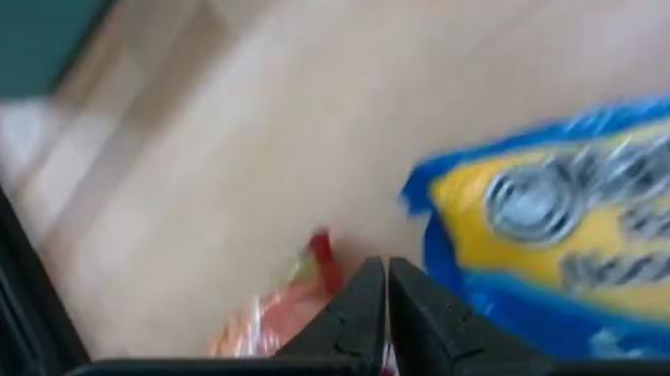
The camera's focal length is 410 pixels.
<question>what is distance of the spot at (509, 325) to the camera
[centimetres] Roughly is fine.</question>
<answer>11 centimetres</answer>
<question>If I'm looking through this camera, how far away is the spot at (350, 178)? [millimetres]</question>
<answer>159 millimetres</answer>
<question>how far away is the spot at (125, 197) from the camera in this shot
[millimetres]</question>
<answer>222 millimetres</answer>
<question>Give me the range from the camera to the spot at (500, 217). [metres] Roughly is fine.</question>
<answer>0.11 metres</answer>
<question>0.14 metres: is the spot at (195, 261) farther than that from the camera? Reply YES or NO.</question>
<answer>YES</answer>
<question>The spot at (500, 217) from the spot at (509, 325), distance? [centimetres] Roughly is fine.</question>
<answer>3 centimetres</answer>
